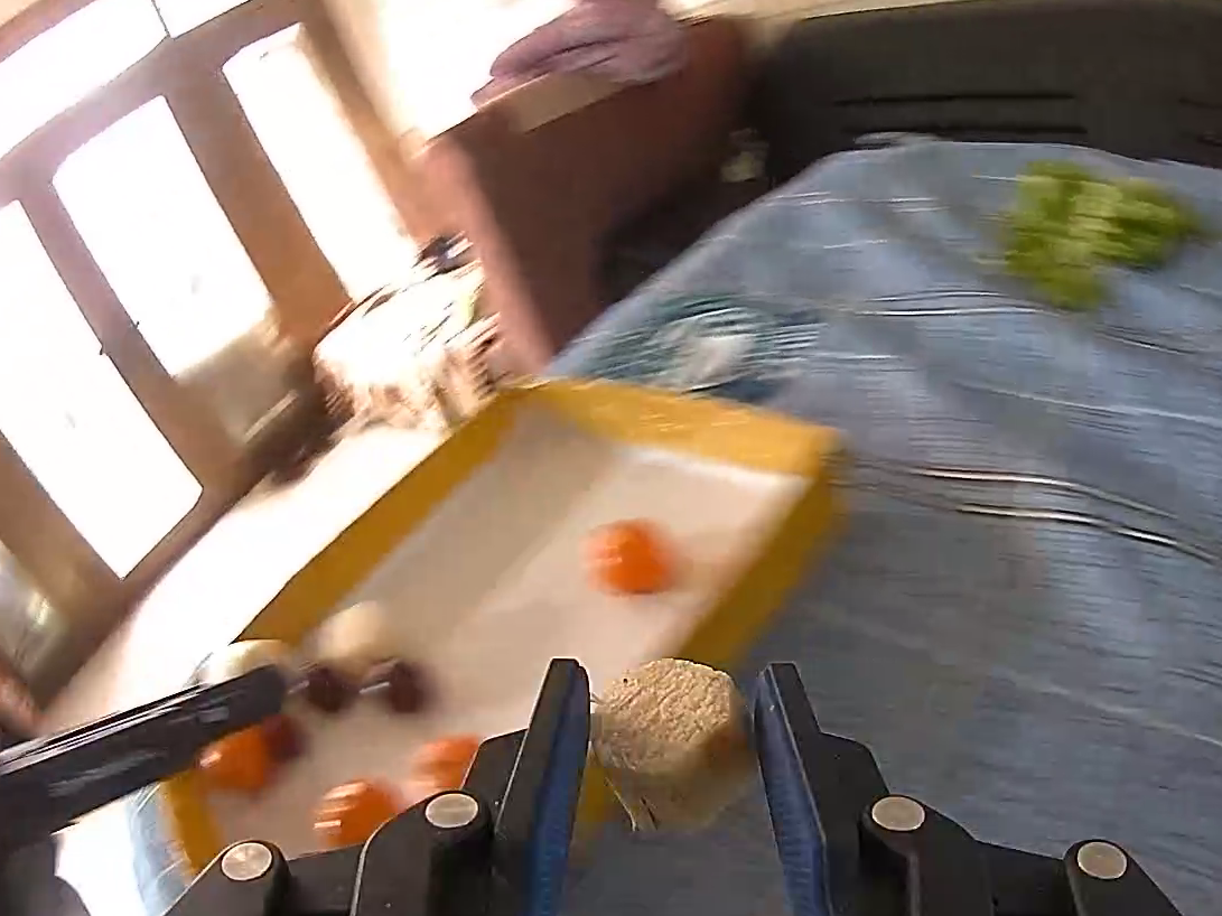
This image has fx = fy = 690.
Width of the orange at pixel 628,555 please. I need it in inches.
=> ~1.4 in.
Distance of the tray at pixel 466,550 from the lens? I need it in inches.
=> ~14.4 in.
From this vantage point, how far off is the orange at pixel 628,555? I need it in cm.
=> ~28.9 cm.
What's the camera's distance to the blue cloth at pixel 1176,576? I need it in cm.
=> ~20.0 cm.
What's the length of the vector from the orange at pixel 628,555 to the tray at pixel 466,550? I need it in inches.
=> ~4.8 in.
